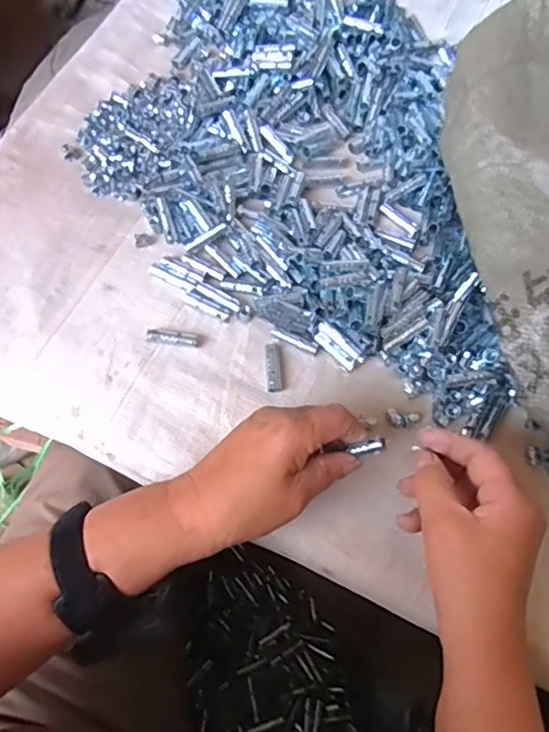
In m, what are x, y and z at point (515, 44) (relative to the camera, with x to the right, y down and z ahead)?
(0.195, -0.260, 0.466)

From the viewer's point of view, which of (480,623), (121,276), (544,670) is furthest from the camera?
(121,276)

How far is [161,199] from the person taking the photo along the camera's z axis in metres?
0.514

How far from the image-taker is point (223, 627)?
2.231 ft

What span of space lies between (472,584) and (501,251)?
251 millimetres

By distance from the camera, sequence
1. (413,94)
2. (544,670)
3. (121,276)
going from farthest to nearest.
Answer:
(413,94), (121,276), (544,670)

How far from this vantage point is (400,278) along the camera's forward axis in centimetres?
49.1

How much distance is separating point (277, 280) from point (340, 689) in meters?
0.467

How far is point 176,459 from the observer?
0.443 m

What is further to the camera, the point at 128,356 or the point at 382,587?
the point at 128,356

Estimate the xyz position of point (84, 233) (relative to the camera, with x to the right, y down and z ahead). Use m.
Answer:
(-0.169, -0.117, 0.511)

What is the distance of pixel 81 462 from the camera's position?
0.539m

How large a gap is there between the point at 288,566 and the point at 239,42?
1.987ft

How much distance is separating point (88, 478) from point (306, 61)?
45.2 cm

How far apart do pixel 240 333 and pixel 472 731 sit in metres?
0.316

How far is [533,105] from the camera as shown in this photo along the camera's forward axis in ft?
1.503

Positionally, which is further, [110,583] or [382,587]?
[382,587]

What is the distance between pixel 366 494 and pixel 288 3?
48.0 centimetres

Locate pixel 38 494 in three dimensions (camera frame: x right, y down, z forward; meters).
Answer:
(-0.225, 0.122, 0.547)

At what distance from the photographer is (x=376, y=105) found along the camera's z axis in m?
0.565

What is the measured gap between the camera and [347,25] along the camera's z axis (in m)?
0.571

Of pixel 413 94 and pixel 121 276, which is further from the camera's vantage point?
pixel 413 94

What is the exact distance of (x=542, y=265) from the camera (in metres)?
0.421
